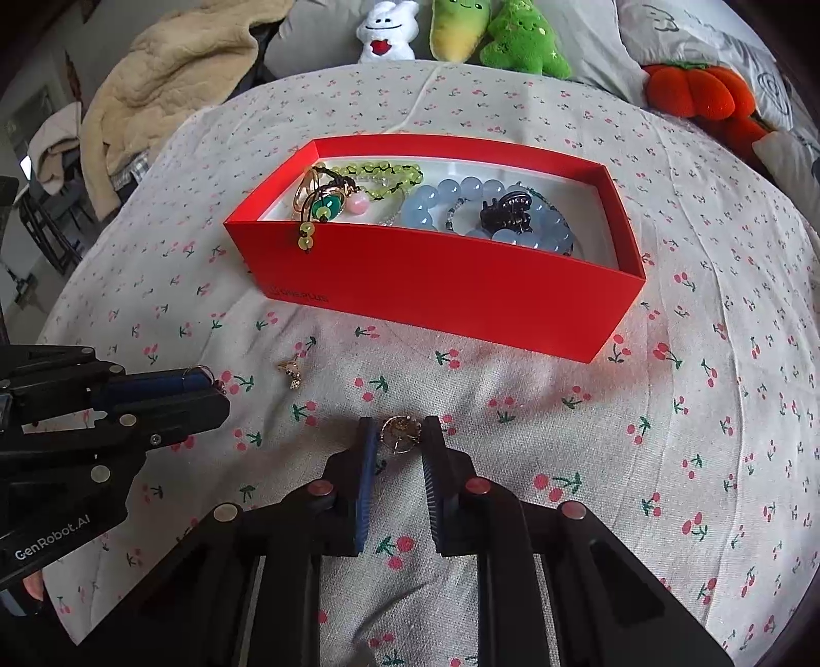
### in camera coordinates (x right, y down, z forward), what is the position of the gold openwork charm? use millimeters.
0, 35, 123

